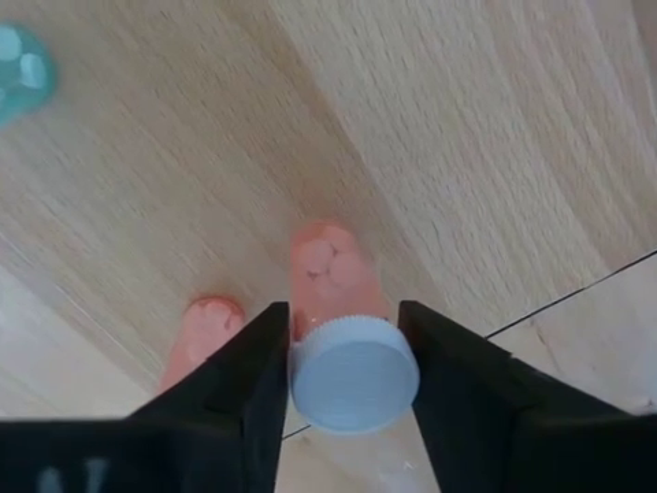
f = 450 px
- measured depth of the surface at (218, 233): 5.7 inches
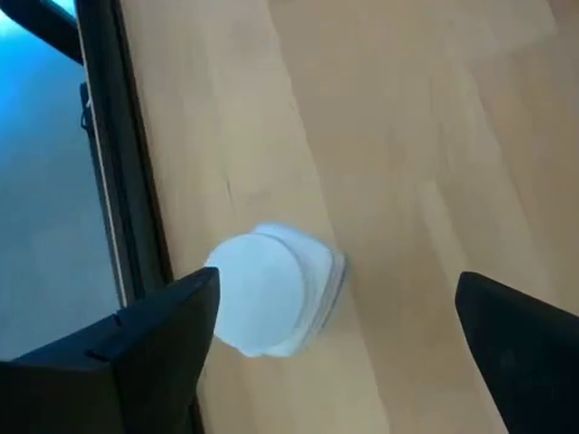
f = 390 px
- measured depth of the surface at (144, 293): 8.5 inches
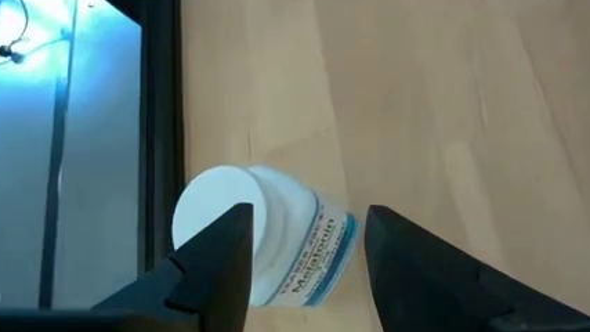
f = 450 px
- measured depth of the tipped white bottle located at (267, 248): 5.8 inches
